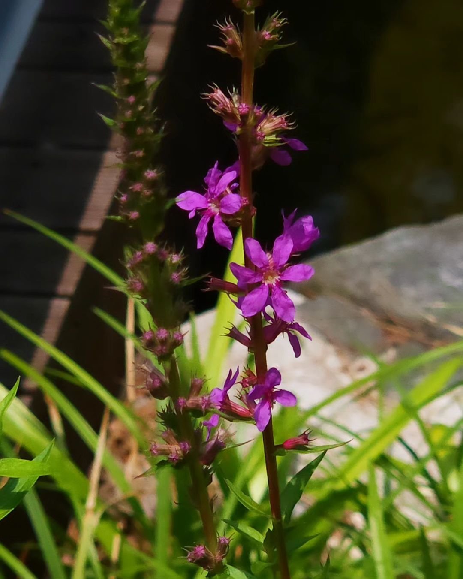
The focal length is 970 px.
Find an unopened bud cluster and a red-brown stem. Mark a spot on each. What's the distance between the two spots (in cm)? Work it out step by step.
Unopened bud cluster: at (208, 557), depth ≈ 26.0 cm
Red-brown stem: at (193, 460), depth ≈ 25.6 cm
Offset across the image ≈ 2.7 cm
Depth offset = 26.0 − 25.6 = 0.4 cm
Total distance = √(offset across the image² + depth offset²) = √(2.7² + 0.4²) = 2.7 cm
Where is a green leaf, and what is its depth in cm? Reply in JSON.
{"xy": [297, 487], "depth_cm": 27.7}
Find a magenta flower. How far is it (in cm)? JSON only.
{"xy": [269, 278], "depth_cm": 23.9}
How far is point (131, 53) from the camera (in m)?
0.234
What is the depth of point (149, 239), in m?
0.242
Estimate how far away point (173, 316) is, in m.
0.248
